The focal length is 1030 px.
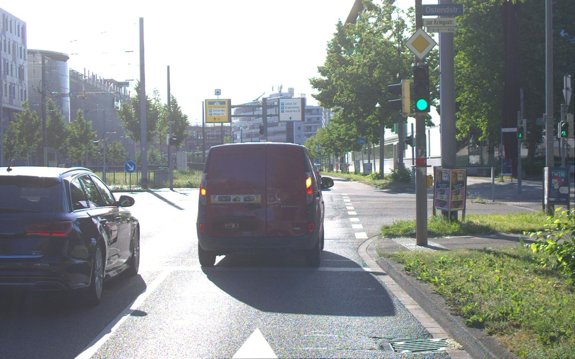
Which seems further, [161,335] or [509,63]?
[509,63]

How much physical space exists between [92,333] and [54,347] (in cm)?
72

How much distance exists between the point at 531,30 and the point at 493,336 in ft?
201

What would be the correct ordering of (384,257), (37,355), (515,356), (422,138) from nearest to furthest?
(515,356) < (37,355) < (384,257) < (422,138)

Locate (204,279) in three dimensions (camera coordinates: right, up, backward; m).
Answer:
(-1.05, -1.34, -13.32)

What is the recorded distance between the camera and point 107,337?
8895mm

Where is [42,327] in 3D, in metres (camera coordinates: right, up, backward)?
(-2.24, -1.40, -9.48)

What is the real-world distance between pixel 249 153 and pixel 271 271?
1682 mm

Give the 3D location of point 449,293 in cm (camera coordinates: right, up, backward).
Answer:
(170, -121, -1062)

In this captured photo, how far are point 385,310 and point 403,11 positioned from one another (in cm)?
4750

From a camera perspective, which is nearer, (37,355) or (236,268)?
(37,355)

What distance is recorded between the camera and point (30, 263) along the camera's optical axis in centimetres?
910

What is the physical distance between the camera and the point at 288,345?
852 centimetres

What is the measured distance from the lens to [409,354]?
27.4 feet

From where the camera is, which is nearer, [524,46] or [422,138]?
[422,138]

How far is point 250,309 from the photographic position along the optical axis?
420 inches

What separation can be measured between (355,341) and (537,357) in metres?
2.14

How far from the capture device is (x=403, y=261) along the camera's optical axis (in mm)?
14174

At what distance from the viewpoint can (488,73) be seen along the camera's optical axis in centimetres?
6513

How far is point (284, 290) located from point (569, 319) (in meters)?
4.42

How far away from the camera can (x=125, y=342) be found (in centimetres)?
861

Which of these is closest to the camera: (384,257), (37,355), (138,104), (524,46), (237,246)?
(37,355)

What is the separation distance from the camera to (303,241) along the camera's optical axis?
13862 mm
